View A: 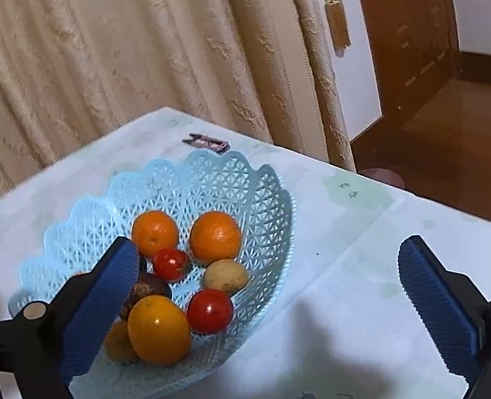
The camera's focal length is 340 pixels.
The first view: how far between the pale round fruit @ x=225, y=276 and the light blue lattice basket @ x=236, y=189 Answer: The distance is about 3.0 inches.
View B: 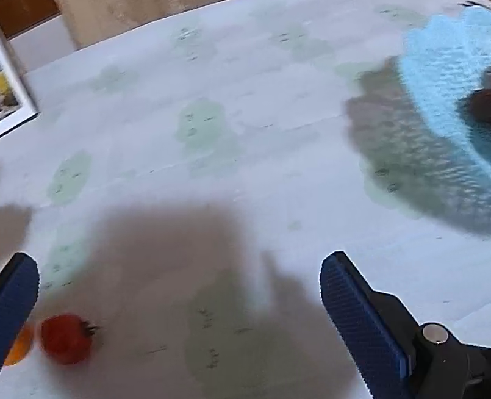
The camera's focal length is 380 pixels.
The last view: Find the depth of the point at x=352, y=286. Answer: 3.9 inches.
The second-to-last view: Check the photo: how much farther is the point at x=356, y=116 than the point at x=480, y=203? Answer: It's 10.5 inches deeper.
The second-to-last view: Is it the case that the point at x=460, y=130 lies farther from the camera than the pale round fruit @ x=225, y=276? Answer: Yes.
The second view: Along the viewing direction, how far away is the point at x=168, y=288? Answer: 8.0 inches, roughly.
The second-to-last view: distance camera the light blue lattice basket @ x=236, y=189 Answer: 10.2 inches from the camera.
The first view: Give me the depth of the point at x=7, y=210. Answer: The point at x=7, y=210 sits about 18.3 inches away.
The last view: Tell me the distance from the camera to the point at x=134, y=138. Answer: Estimated at 12.6 inches.
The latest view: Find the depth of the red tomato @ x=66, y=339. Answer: That's 6.6 inches.
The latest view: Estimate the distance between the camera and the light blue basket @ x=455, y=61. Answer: Roughly 9.4 inches from the viewpoint.
